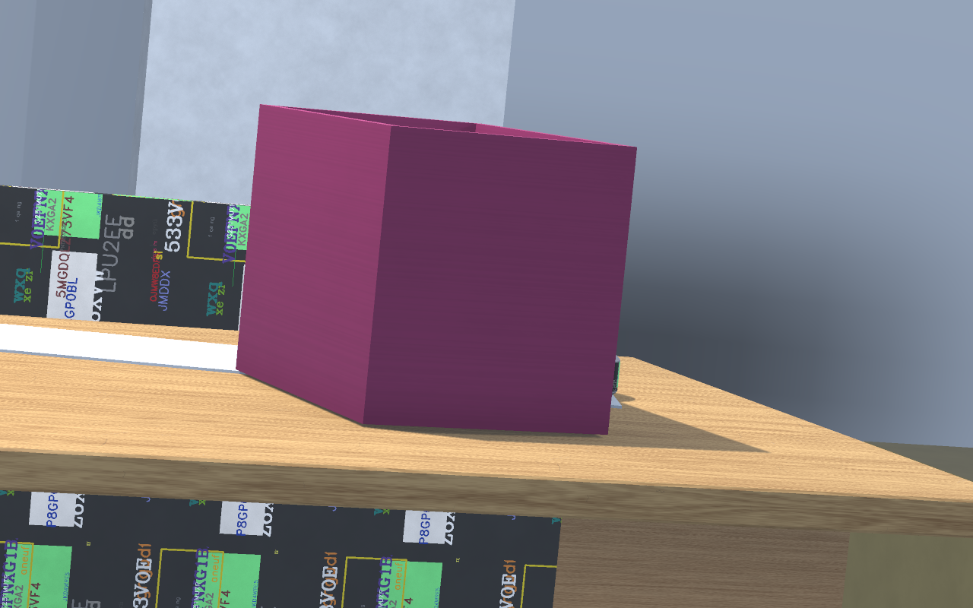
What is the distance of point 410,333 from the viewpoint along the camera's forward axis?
2.19 m

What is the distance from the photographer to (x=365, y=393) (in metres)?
2.18

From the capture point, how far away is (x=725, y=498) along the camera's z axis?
2056 millimetres

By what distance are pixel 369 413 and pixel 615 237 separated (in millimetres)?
233

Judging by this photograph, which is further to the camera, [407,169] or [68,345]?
[68,345]

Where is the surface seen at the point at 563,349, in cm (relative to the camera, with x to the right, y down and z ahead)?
(5.8, 3.4, 224.1)

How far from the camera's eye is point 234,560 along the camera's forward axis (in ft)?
9.94

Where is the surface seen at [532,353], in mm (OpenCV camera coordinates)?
(35, 37, 2231)

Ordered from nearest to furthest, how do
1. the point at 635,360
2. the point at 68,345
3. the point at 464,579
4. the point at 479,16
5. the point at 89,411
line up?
the point at 89,411, the point at 68,345, the point at 635,360, the point at 464,579, the point at 479,16

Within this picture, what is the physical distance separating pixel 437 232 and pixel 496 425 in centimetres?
15.4

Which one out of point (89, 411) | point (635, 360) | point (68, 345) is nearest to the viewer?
point (89, 411)

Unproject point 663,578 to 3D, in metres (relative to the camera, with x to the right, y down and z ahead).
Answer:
(0.337, 0.521, 5.639)

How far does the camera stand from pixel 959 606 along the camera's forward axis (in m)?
3.63

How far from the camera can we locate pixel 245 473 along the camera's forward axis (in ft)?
6.41

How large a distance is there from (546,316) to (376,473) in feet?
0.97

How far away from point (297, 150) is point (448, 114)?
3.57 meters

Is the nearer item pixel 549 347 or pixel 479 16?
pixel 549 347

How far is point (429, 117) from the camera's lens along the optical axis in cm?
589.7

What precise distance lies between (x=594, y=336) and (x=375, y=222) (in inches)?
7.69

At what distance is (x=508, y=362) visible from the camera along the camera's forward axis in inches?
87.57

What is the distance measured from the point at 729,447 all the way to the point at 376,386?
28.7 centimetres

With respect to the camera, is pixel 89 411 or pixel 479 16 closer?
pixel 89 411

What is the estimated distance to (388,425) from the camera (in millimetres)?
2192
